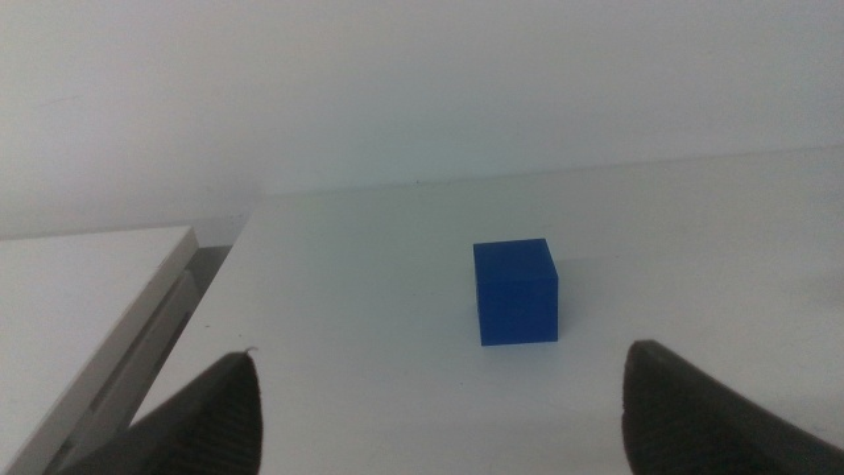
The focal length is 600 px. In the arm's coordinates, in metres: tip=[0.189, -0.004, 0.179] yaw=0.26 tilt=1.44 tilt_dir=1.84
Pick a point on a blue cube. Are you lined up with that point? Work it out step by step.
Blue cube: pixel (517, 279)
Spot straight below the gripper: below the image
Gap right in the image ≈ 0.045 m
Gap up in the image ≈ 0.220 m
Image right, in the arm's axes = (cos(yaw), sin(yaw)) = (cos(0.26), sin(0.26)) = (0.966, 0.257)
Image up, in the arm's axes = (-sin(yaw), cos(yaw)) = (-0.257, 0.966)
Move = gap right · image right + gap up · image up = 0.045 · (0.966, 0.257) + 0.220 · (-0.257, 0.966) = (-0.013, 0.224) m
Target = tip + move = (0.189, -0.004) + (-0.013, 0.224) = (0.176, 0.220) m
Distance to move = √((-0.013)² + 0.224²) = 0.224 m
Lined up (within 0.02 m)? 0.224 ≥ 0.02, so no
